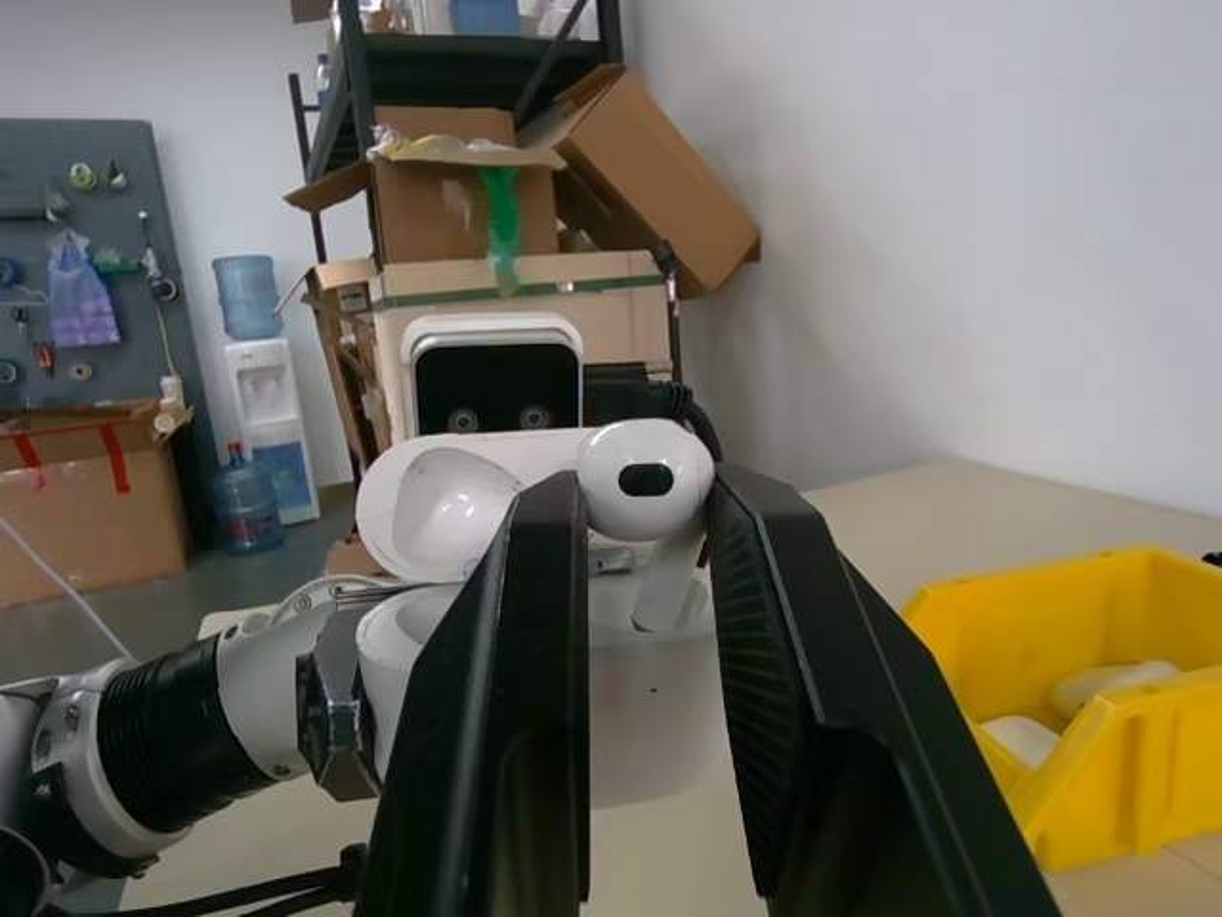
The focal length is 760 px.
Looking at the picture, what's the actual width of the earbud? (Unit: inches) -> 0.7 in
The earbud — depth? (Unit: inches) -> 3.7 in
